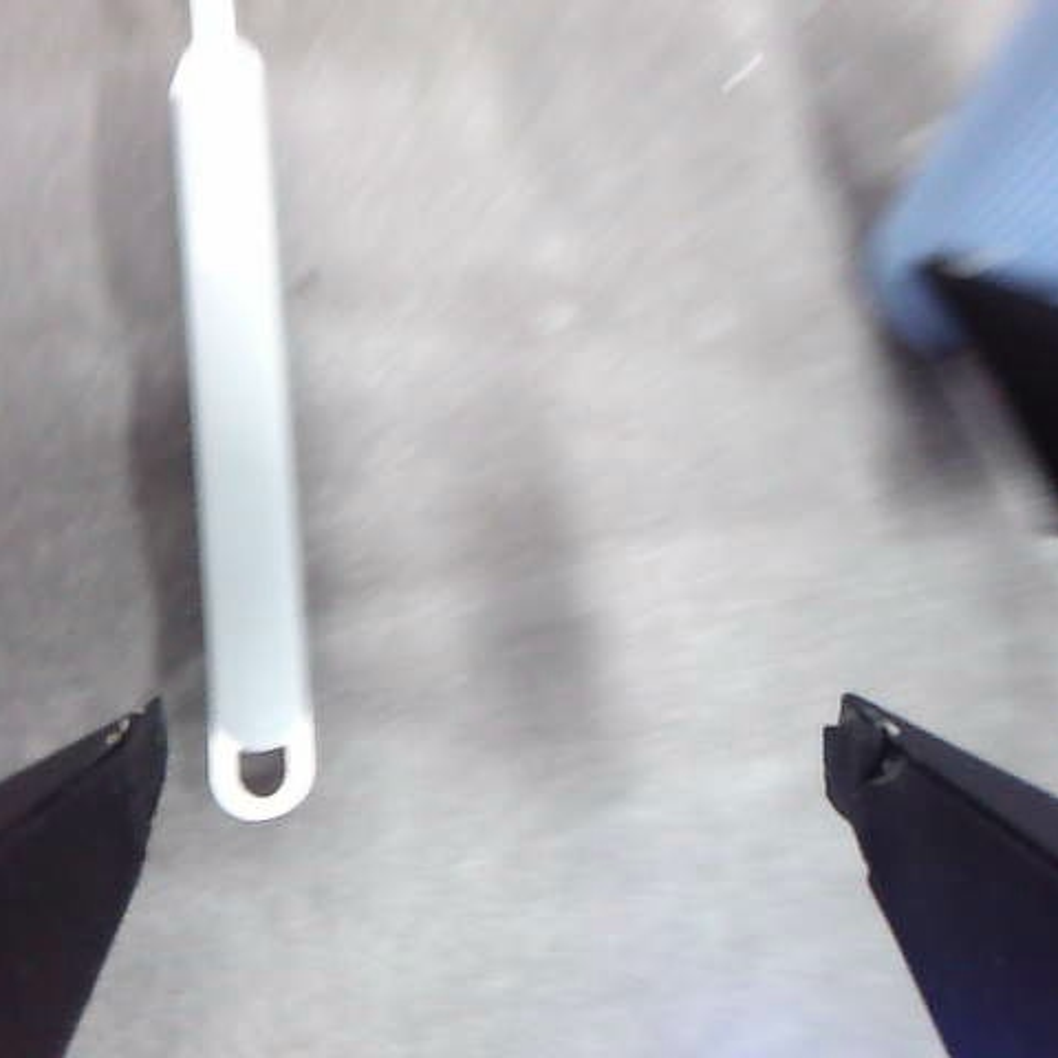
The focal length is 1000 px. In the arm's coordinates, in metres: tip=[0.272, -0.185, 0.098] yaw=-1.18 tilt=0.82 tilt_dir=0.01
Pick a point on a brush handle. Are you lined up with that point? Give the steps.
Brush handle: at (245, 441)
Spot straight below the gripper: (345, 809)
Offset right in the picture ≈ -0.030 m
Offset up in the picture ≈ 0.073 m
Picture right, in the arm's axes = (cos(yaw), sin(yaw)) = (cos(-1.18), sin(-1.18)) = (0.381, -0.925)
Picture up, in the arm's axes = (-sin(yaw), cos(yaw)) = (0.925, 0.381)
Move = offset right × picture right + offset up × picture up = -0.030 × (0.381, -0.925) + 0.073 × (0.925, 0.381) = (0.056, 0.056) m
Target = tip + move = (0.272, -0.185) + (0.056, 0.056) = (0.328, -0.129) m
Distance to move = √(0.056² + 0.056²) = 0.079 m
Lined up (within 0.02 m)? 0.079 ≥ 0.02, so no
